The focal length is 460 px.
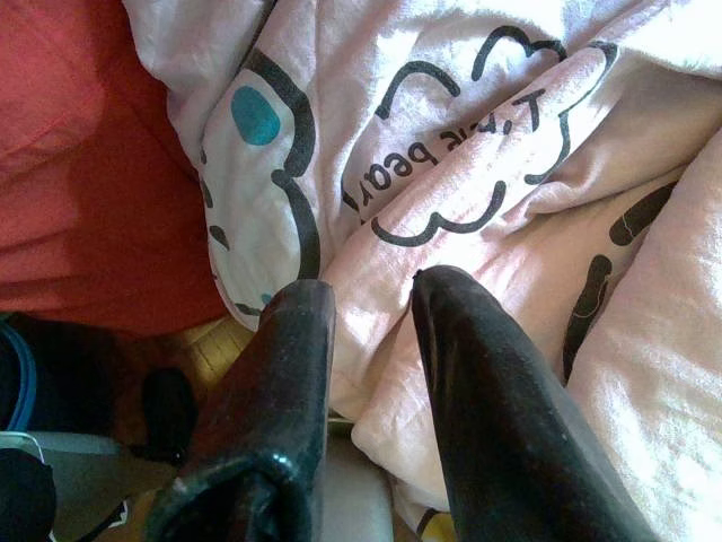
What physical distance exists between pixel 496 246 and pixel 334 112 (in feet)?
0.313

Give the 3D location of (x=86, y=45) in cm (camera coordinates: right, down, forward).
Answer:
(-13.5, -11.2, 22.9)

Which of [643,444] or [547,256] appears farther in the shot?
[547,256]

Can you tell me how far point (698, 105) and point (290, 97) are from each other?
0.546 ft

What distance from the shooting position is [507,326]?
72 millimetres

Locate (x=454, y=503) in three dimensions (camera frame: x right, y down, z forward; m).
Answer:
(0.017, 0.039, 0.075)

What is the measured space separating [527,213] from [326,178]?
9.4 cm

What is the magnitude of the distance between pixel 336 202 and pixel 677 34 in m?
0.149

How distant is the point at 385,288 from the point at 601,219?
104 millimetres

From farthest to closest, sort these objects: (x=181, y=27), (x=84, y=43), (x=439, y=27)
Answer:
(x=84, y=43) > (x=181, y=27) > (x=439, y=27)

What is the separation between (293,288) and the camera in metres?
0.091

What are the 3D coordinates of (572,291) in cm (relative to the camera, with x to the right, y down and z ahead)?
(9.9, 1.1, 20.3)

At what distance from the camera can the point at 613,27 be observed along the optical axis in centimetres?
17.1

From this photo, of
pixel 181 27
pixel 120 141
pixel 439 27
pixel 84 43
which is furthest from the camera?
pixel 120 141

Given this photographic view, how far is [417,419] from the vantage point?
229 millimetres

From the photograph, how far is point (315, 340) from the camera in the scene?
0.069m

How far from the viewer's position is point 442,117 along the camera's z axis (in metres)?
0.196

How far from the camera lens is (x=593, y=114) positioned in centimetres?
18.3

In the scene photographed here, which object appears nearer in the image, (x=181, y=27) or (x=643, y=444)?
(x=643, y=444)

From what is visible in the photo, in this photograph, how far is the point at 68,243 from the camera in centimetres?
33.6

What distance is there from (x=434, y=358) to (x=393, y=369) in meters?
0.150

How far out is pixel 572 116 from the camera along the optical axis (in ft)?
0.596

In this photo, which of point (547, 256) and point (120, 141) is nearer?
point (547, 256)
